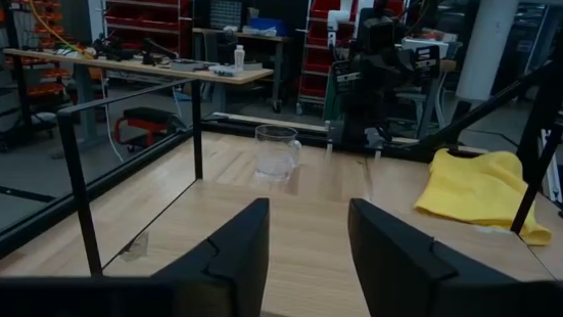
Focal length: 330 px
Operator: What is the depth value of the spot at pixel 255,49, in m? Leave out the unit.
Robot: 4.68
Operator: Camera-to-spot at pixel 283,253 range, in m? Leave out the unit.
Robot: 0.32
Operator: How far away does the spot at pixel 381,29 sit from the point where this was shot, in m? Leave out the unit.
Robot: 0.56
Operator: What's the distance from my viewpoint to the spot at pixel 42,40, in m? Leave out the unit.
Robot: 2.83
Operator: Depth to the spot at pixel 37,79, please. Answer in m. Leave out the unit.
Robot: 3.05
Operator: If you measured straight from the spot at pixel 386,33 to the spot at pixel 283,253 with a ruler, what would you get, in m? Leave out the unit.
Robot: 0.43
